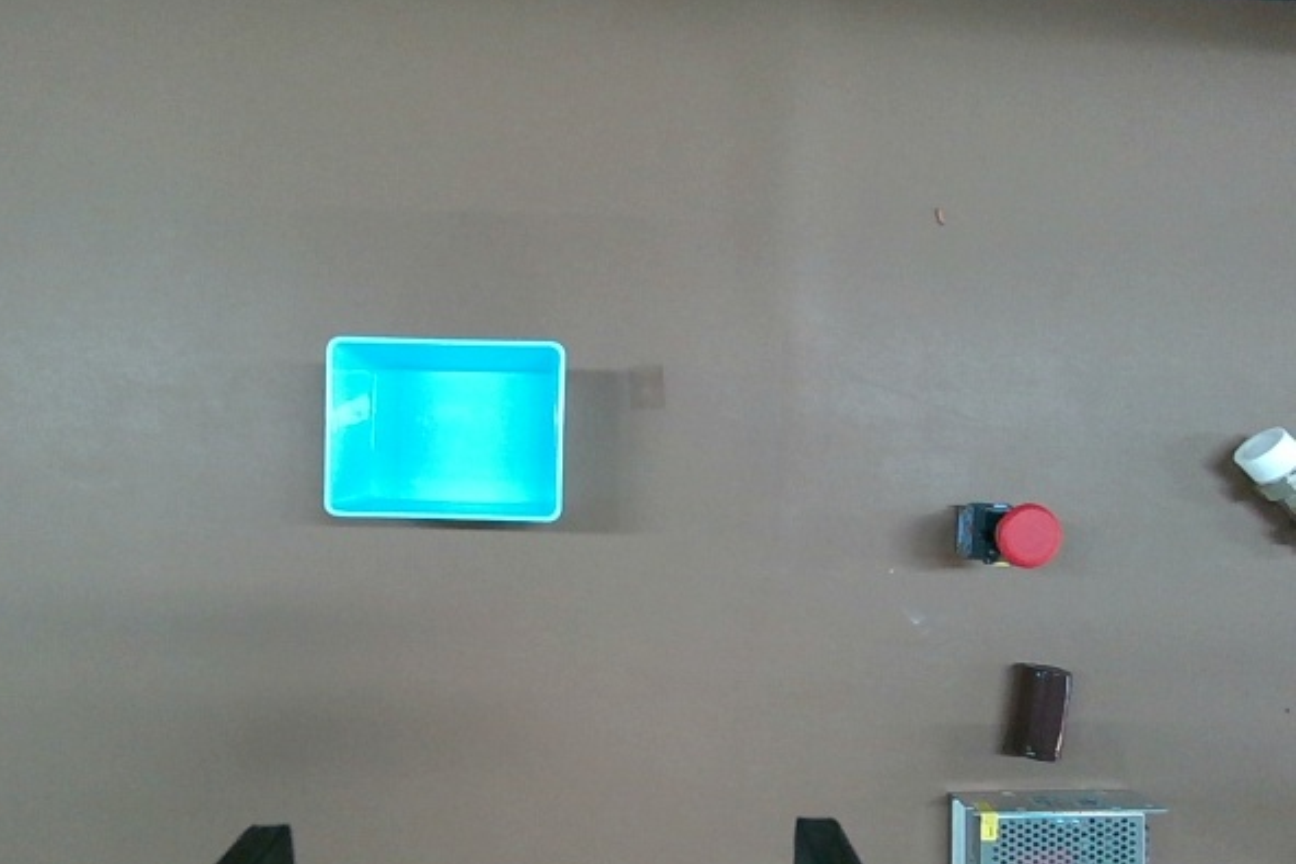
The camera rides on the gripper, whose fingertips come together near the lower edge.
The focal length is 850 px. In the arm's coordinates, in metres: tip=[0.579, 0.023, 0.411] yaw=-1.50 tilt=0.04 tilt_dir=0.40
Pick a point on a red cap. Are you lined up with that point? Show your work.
Red cap: at (1030, 532)
Going straight down, the gripper lands at: (597, 584)
Offset right in the picture ~ 0.258 m
Offset up in the picture ~ 0.036 m
Picture right, in the arm's axes = (cos(yaw), sin(yaw)) = (cos(-1.50), sin(-1.50)) = (0.071, -0.997)
Picture up, in the arm's axes = (-sin(yaw), cos(yaw)) = (0.997, 0.071)
Move = offset right * picture right + offset up * picture up = 0.258 * (0.071, -0.997) + 0.036 * (0.997, 0.071) = (0.054, -0.255) m
New position = tip + move = (0.579, 0.023) + (0.054, -0.255) = (0.633, -0.232) m
Distance to move = sqrt(0.054**2 + (-0.255)**2) = 0.261 m
Lined up (within 0.02 m)? 0.261 >= 0.02, so no
